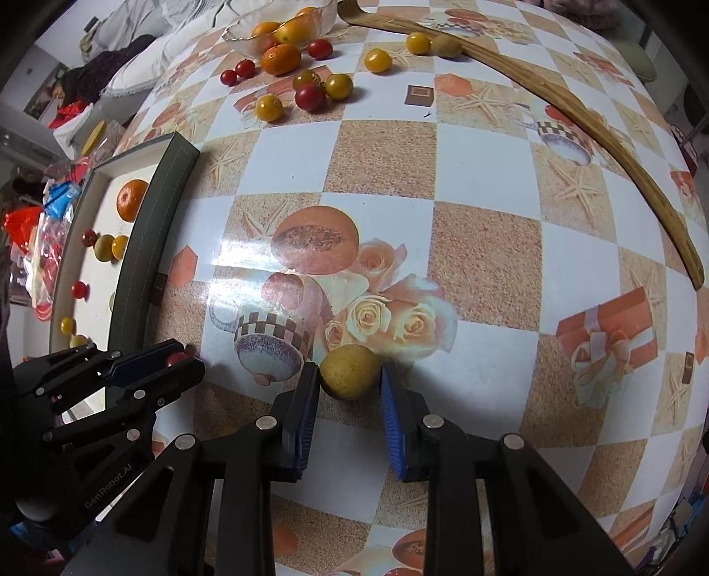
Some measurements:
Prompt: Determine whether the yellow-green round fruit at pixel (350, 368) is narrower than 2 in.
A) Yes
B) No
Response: A

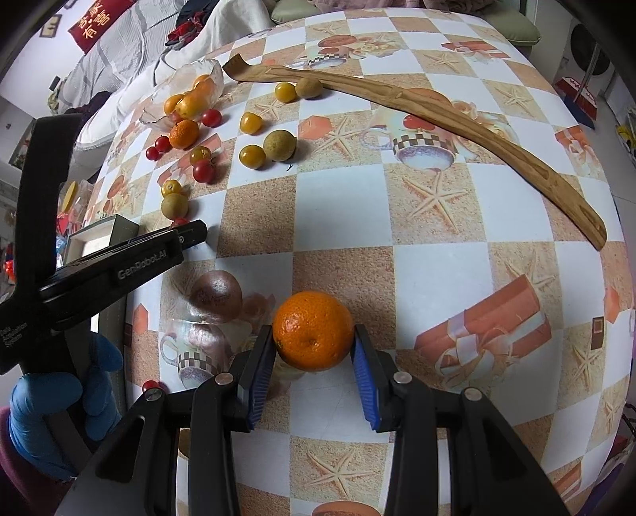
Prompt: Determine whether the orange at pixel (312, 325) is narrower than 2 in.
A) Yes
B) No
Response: A

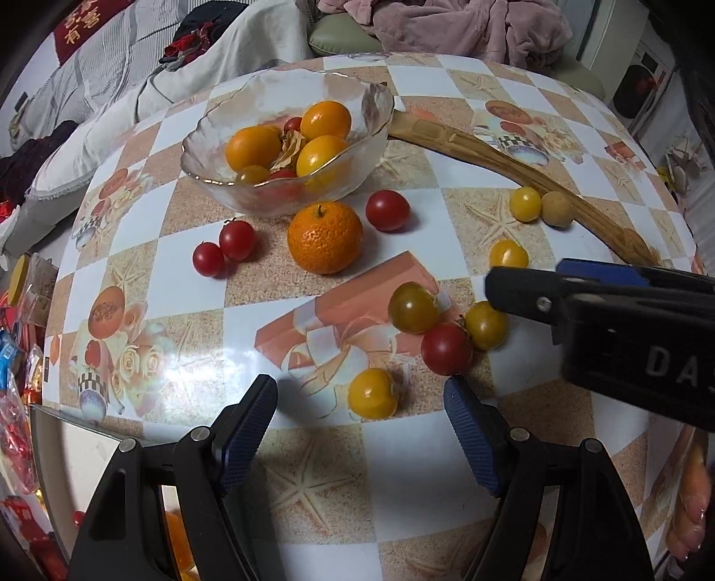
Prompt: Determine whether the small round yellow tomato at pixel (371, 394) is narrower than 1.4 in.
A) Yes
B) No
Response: A

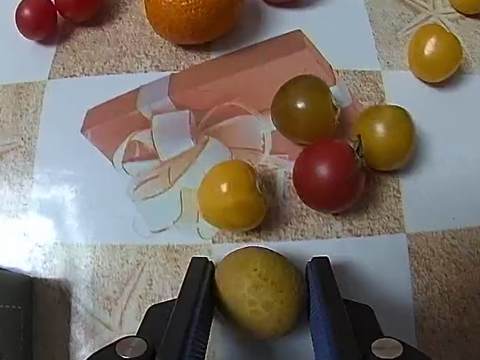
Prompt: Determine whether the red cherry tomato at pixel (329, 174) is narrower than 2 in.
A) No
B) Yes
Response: B

